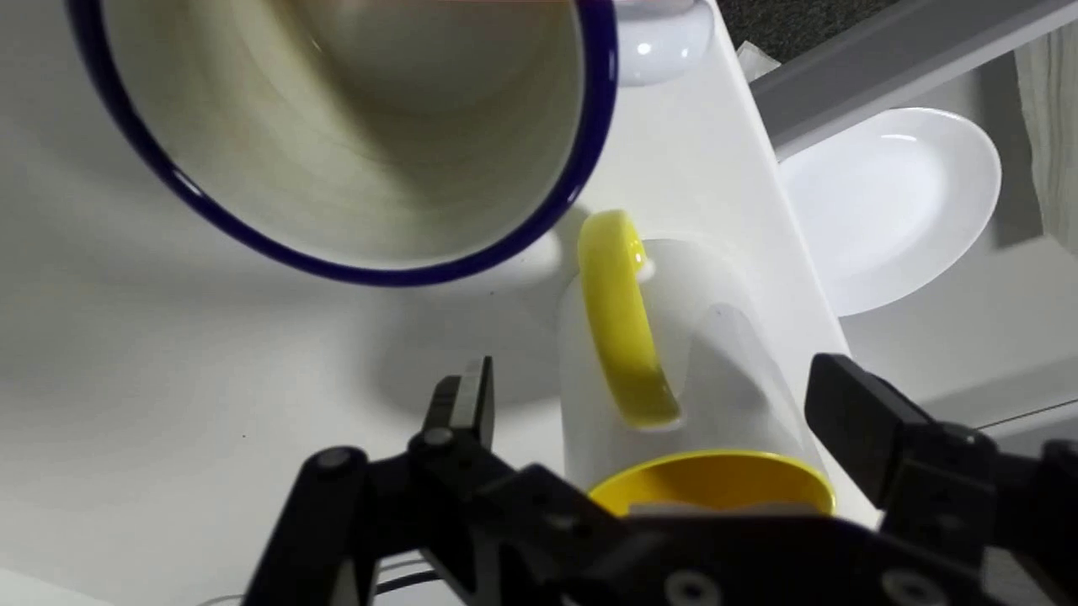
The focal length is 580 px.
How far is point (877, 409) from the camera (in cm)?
12.7
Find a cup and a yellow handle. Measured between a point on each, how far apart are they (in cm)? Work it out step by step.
Cup: pixel (372, 129), depth ≈ 17.6 cm
Yellow handle: pixel (611, 257), depth ≈ 16.9 cm
Difference across the image ≈ 8.2 cm
Depth difference = 17.6 − 16.9 = 0.7 cm
Straight-line distance = √(difference across the image² + depth difference²) = √(8.2² + 0.7²) = 8.2 cm
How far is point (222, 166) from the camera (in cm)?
12.6
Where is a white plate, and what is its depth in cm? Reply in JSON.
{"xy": [893, 188], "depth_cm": 43.2}
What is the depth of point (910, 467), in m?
0.10
